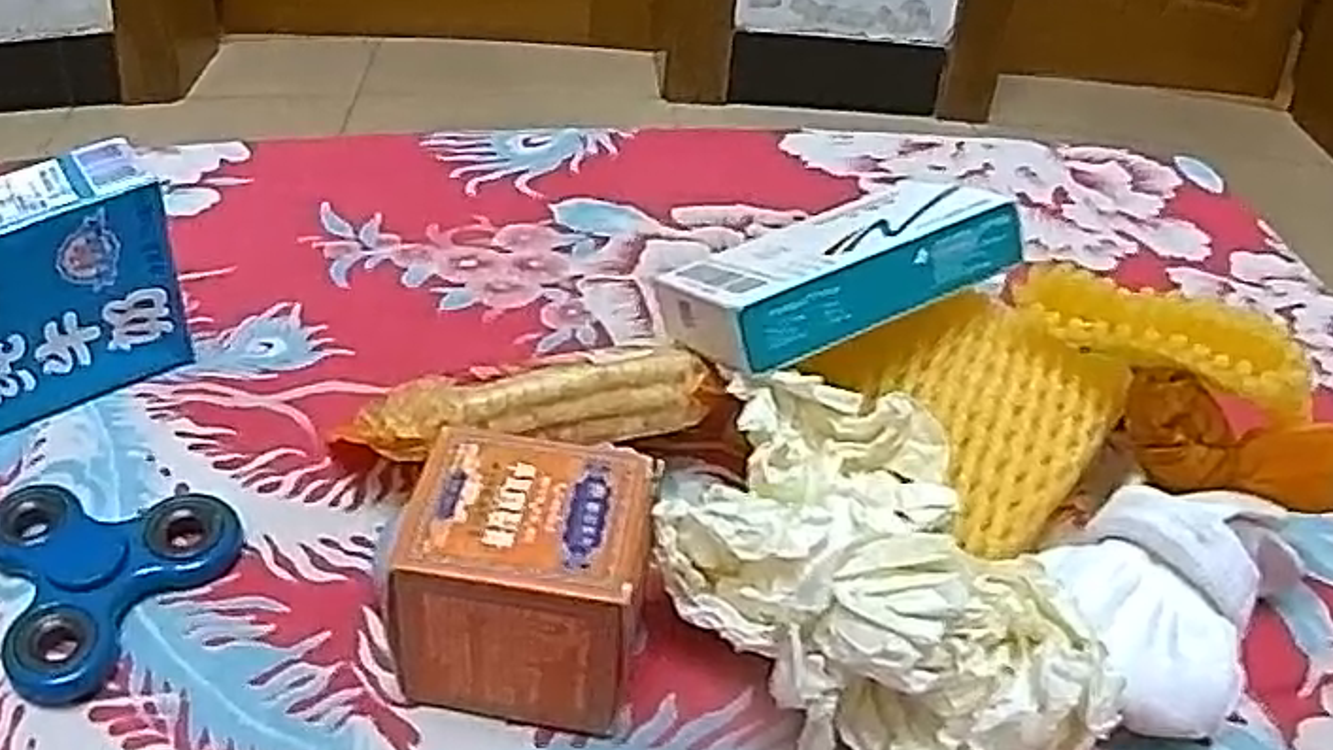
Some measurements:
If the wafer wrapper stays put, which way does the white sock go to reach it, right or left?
left

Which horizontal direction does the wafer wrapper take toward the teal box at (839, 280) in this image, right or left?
right

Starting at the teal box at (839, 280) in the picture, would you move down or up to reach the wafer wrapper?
down

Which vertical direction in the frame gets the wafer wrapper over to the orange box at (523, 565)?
down

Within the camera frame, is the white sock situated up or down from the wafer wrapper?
down

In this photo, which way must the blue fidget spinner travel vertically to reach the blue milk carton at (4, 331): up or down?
up

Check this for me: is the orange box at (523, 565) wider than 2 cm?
yep

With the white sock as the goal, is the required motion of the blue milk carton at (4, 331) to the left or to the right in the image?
right

